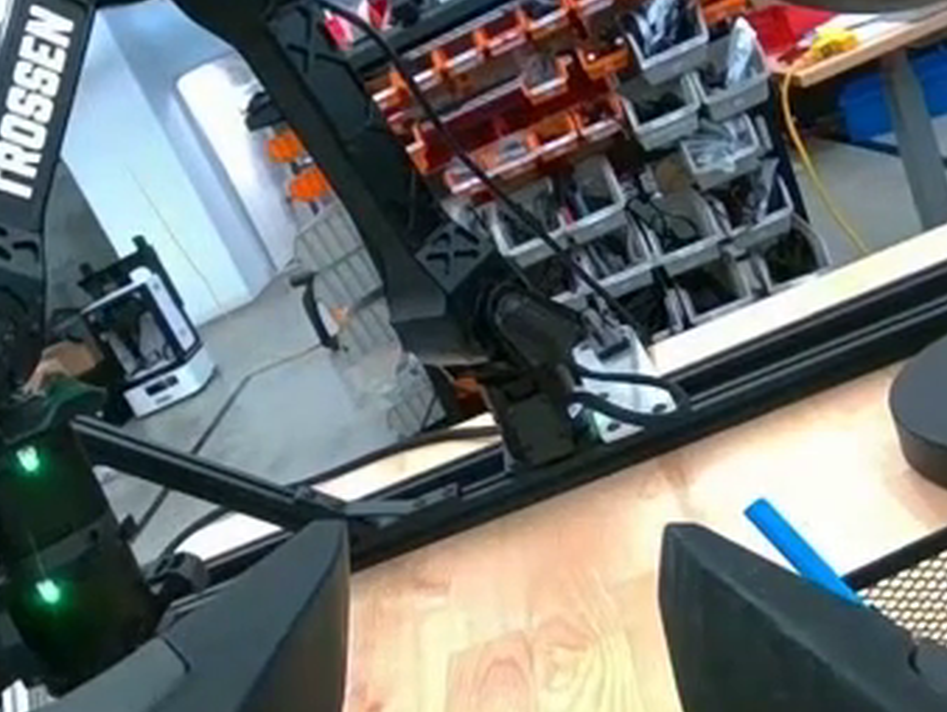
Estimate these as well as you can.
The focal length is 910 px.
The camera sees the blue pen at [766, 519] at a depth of 0.239 m.
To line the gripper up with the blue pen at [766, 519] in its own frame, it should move 0.083 m to the right and 0.058 m down.
